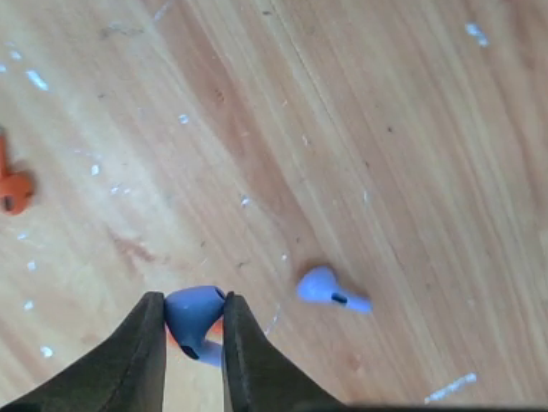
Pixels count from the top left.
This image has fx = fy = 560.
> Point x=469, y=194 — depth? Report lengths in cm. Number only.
22.0
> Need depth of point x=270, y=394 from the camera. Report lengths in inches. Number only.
3.2
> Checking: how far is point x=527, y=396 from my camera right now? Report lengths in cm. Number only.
26.4
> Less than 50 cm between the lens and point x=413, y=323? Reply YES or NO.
YES
